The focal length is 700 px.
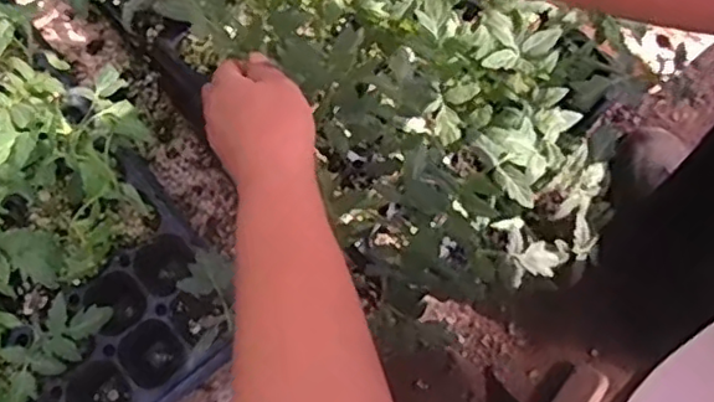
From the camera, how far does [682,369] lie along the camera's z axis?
0.282 m

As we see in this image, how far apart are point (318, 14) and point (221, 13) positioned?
0.065m

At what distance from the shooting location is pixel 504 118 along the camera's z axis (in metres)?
0.463

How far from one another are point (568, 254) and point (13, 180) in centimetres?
34.2

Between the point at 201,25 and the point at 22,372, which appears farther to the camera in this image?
the point at 201,25

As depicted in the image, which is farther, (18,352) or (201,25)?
(201,25)

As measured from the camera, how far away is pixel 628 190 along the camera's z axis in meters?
0.771

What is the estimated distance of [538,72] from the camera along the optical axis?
46.0 centimetres

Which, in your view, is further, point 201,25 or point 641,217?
point 641,217

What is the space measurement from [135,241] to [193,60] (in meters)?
0.145

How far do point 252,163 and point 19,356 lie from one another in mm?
168

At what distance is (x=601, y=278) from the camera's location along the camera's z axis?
770mm

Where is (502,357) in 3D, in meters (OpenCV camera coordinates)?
(0.135, 0.152, 0.748)

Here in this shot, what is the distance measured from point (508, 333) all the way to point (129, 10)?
19.65 inches

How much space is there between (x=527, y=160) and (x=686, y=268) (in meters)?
0.393

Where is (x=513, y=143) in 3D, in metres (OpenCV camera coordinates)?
(0.089, -0.036, 0.440)

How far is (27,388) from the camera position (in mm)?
366

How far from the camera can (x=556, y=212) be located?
0.471m

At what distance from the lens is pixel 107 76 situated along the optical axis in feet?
1.406

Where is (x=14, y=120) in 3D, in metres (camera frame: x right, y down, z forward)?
(-0.204, -0.047, 0.388)

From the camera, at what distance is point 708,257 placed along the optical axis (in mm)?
760

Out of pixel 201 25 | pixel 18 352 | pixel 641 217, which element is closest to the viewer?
pixel 18 352

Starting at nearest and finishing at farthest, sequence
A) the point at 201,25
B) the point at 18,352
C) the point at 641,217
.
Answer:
the point at 18,352, the point at 201,25, the point at 641,217
